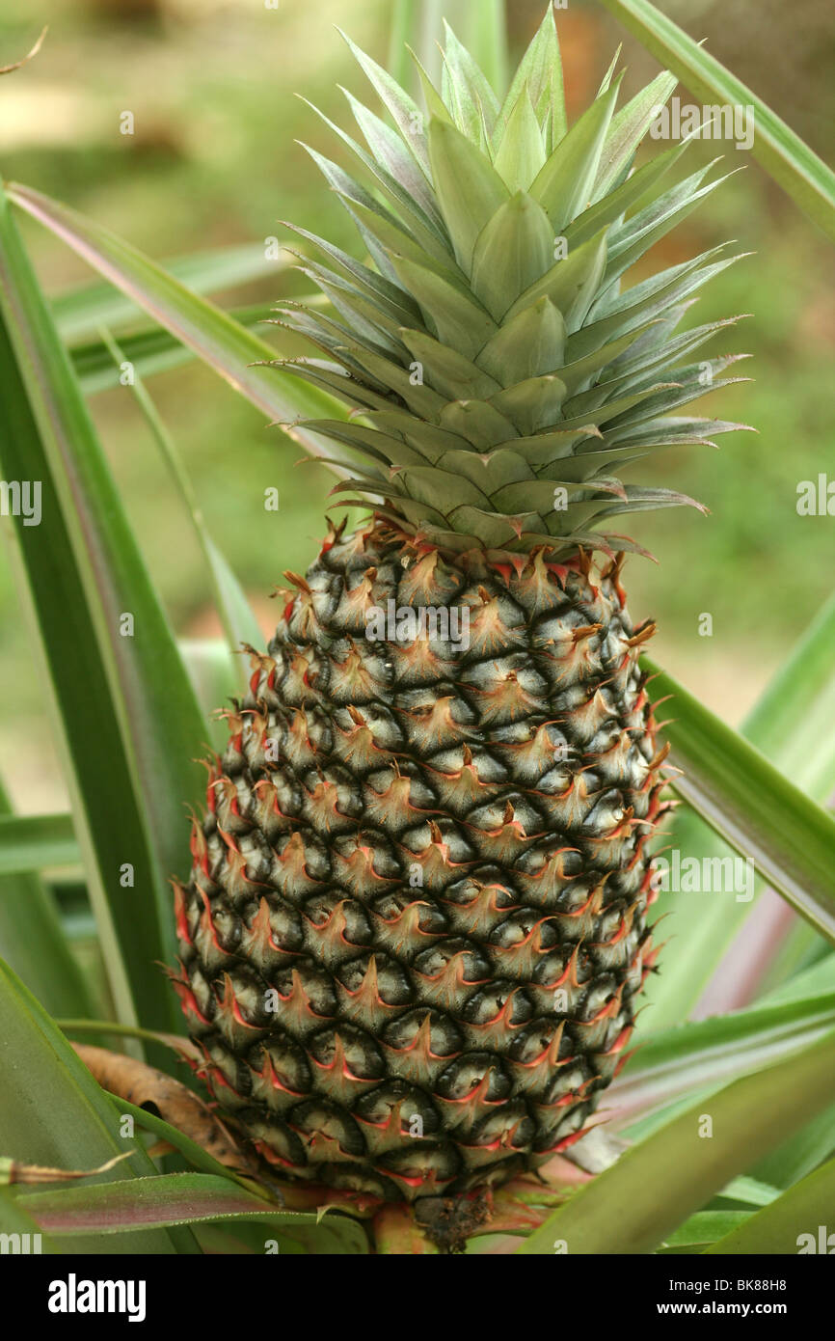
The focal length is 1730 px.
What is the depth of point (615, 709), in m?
0.478
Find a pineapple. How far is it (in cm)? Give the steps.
Position in the image: (459, 655)
Endpoints: (378, 1193), (547, 19)
Size in pixels = √((547 − 378)² + (1193 − 19)²) = 1186 px
Actual size ≈ 32.0 cm
Distance = focal length × actual size ÷ size in pixels = 1730 × 32.0 ÷ 1186 = 46.7 cm
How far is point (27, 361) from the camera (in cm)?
52.2
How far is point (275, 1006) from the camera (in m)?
0.475
